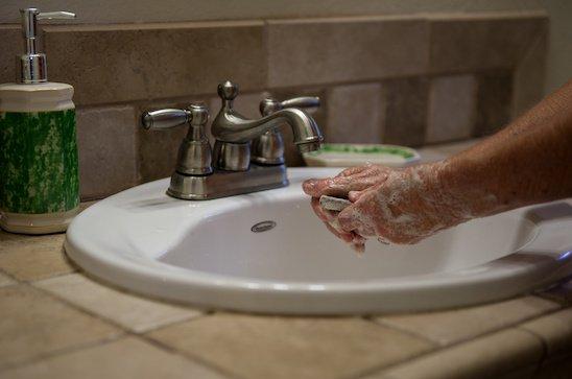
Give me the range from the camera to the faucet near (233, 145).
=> Around 127.8 cm.
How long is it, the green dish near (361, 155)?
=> Around 12.0 cm.
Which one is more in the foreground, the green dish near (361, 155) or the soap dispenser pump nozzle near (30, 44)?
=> The soap dispenser pump nozzle.
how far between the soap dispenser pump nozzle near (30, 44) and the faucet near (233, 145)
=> Around 22.3 cm.
